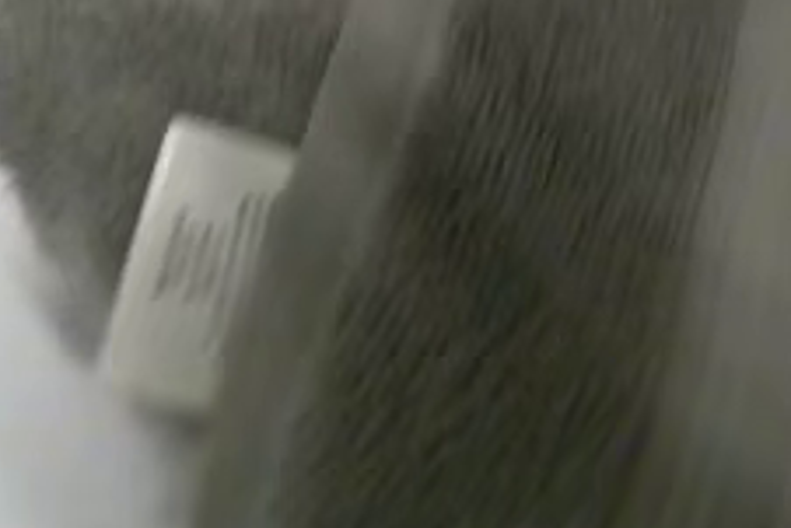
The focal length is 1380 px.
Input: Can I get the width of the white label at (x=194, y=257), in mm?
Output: 19 mm
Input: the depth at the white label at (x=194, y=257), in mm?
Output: 223 mm
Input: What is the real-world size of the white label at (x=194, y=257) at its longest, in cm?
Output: 5 cm
